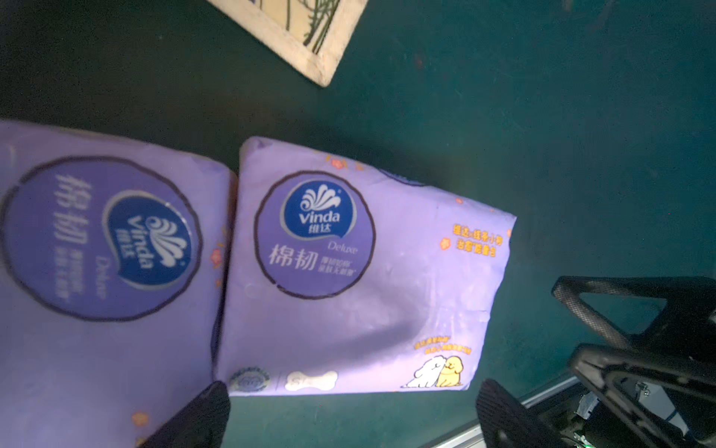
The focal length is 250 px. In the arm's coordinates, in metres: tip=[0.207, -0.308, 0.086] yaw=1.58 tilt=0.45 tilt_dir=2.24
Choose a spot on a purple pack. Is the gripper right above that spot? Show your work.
Purple pack: at (369, 258)
Spot straight below the gripper: (345, 354)
Error right in the picture ≈ 0.010 m
Error up in the picture ≈ 0.039 m
Picture right, in the arm's axes = (cos(yaw), sin(yaw)) = (cos(1.58), sin(1.58)) = (-0.009, 1.000)
Picture up, in the arm's axes = (-sin(yaw), cos(yaw)) = (-1.000, -0.009)
Move = error right × picture right + error up × picture up = 0.010 × (-0.009, 1.000) + 0.039 × (-1.000, -0.009) = (-0.039, 0.010) m
Goal = tip + move = (0.207, -0.308) + (-0.039, 0.010) = (0.168, -0.298) m
Distance to move = √((-0.039)² + 0.010²) = 0.040 m
Lined up (within 0.02 m)? 0.040 ≥ 0.02, so no
